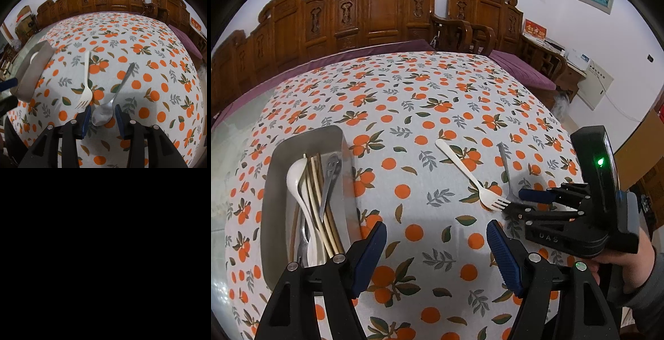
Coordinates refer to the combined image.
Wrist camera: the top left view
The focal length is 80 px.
Next: the counter near x=129, y=38 or the fork near x=85, y=82, which is closer to the camera? -> the fork
What is the depth separation between the spot at pixel x=41, y=68 and the spot at pixel x=115, y=21, the farther of the two? -> 3.4 inches
Determine whether the spoon near x=103, y=114 is positioned at a distance of less than 8 inches from the camera. (Y/N) -> Y
